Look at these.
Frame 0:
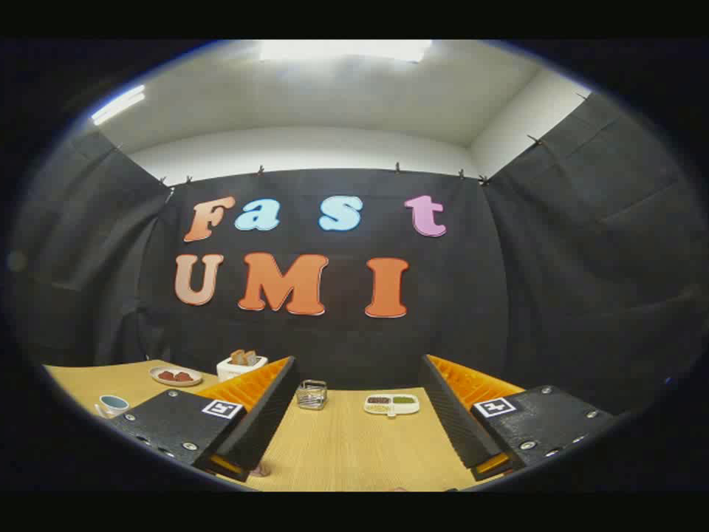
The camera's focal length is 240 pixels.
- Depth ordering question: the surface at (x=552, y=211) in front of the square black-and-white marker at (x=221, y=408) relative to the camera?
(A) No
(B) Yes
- A
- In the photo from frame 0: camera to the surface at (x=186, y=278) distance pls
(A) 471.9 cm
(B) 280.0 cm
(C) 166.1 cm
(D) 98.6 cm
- D
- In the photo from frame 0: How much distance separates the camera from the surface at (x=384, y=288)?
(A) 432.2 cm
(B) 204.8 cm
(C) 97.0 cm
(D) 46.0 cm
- C
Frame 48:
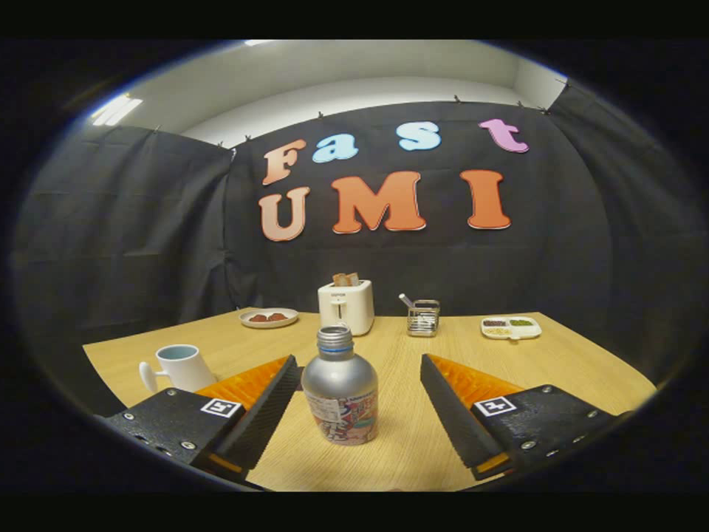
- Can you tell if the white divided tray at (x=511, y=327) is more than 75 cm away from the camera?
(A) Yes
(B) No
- B
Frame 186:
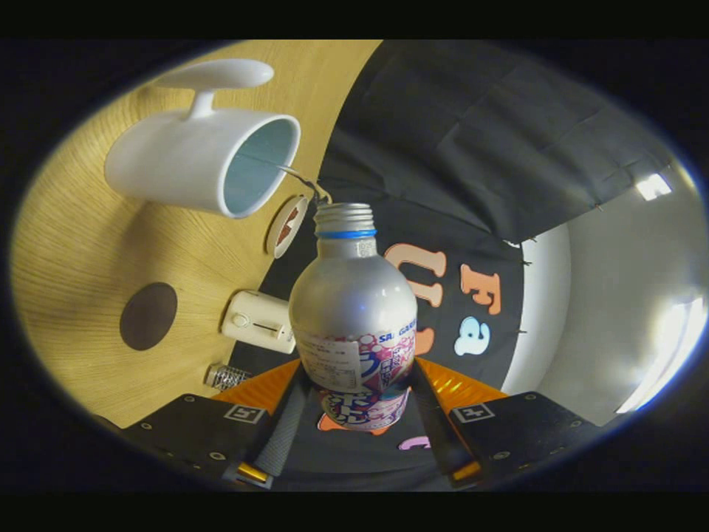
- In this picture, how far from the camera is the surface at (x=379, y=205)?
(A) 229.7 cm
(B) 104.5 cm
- B
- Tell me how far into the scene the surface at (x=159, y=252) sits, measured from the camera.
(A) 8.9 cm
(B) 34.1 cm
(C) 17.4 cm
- C
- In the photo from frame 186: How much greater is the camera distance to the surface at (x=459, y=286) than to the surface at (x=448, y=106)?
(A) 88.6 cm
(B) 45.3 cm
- B
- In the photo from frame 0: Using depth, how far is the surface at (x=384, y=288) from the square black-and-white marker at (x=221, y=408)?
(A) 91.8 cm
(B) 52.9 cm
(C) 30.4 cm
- A
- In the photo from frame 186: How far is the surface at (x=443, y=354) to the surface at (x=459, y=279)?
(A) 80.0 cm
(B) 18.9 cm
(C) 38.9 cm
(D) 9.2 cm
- C
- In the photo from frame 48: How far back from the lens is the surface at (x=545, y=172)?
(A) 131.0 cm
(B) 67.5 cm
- B
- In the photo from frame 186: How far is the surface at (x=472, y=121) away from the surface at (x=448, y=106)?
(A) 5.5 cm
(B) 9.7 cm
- B
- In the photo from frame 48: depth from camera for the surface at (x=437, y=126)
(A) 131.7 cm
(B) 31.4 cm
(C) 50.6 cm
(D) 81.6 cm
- D
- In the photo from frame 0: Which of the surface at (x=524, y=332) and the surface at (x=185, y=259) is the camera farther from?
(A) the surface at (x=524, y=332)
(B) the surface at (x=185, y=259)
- B
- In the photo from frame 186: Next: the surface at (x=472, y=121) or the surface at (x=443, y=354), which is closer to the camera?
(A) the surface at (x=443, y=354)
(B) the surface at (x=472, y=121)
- B
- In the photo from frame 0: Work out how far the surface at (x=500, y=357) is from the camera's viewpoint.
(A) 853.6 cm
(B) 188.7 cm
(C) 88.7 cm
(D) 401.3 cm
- C
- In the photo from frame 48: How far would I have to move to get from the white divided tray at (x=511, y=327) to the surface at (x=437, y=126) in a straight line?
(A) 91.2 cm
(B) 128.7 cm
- A
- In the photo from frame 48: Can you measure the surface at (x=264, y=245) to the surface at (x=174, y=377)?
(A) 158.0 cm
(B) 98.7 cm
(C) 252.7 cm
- B
